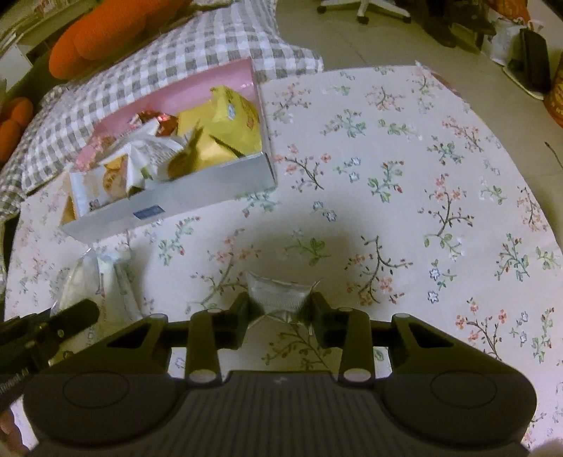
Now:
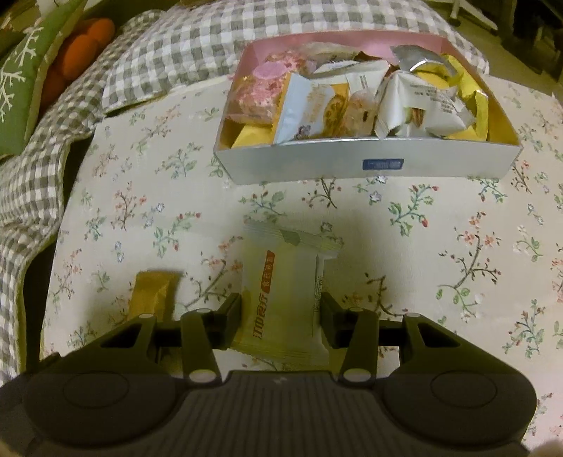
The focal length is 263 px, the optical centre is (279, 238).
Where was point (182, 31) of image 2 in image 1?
[62, 119]
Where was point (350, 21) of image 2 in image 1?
[167, 78]
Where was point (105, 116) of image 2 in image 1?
[25, 196]
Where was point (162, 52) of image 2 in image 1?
[51, 140]
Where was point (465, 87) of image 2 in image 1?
[217, 114]
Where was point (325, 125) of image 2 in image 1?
[109, 194]
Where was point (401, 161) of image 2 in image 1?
[158, 207]
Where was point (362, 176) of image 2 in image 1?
[146, 222]
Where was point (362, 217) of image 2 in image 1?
[143, 254]
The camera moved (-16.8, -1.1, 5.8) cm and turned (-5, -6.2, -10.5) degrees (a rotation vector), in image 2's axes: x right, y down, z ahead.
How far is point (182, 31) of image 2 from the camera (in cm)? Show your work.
In image 1: (62, 119)
Lens distortion: too large to triangulate
Depth ≈ 26.3 cm
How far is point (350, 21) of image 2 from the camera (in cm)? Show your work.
In image 1: (167, 78)
Lens distortion: too large to triangulate
Depth ≈ 22.9 cm
